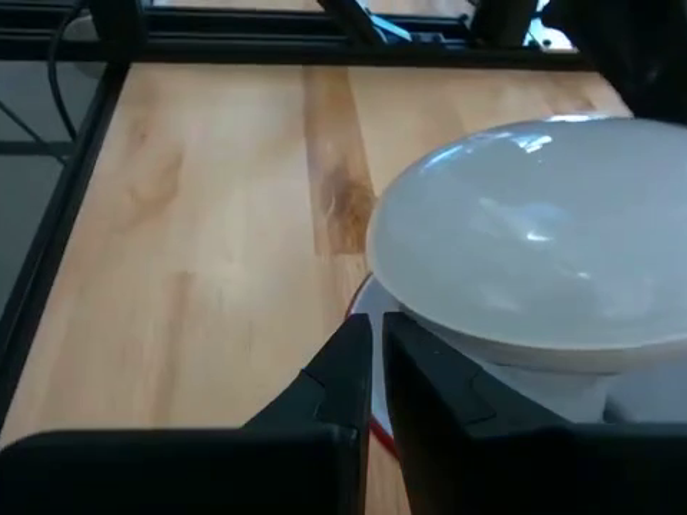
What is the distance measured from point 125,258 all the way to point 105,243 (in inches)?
0.72

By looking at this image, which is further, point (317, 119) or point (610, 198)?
point (317, 119)

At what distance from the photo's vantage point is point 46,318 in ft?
0.84

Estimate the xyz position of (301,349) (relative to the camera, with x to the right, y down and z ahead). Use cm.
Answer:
(-2.3, 5.1, 25.8)

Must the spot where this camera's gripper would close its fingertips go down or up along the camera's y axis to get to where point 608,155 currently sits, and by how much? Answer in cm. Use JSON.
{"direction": "up", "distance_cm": 4.7}

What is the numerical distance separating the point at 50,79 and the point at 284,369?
1.097 feet

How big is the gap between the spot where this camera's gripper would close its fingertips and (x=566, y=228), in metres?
0.05

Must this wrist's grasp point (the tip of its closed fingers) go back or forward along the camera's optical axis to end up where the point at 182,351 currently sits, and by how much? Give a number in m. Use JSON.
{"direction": "forward", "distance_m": 0.142}

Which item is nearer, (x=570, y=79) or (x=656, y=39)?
(x=656, y=39)

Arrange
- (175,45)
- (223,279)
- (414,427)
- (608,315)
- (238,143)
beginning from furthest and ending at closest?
(175,45)
(238,143)
(223,279)
(608,315)
(414,427)

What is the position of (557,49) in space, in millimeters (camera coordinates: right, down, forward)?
(219, -214, 474)

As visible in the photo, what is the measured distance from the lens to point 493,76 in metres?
0.47

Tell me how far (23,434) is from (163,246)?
124mm

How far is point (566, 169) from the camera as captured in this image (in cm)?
12.7

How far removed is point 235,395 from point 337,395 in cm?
18.7

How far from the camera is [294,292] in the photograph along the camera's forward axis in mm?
281

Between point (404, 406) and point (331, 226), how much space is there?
9.29 inches

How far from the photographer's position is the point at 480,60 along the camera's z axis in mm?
470

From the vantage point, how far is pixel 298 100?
1.349 ft

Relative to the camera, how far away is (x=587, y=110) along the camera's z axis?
0.44 m

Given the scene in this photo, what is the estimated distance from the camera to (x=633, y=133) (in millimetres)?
132

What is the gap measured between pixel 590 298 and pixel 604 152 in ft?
0.16

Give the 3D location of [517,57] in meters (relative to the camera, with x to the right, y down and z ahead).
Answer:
(0.177, -0.204, 0.473)

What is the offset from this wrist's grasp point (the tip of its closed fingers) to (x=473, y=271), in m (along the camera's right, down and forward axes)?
(0.020, -0.015, 0.007)

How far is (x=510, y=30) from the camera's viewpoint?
1.501 feet

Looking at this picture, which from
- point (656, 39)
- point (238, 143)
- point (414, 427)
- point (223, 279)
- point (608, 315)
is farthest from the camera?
point (238, 143)

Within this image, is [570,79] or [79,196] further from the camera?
[570,79]
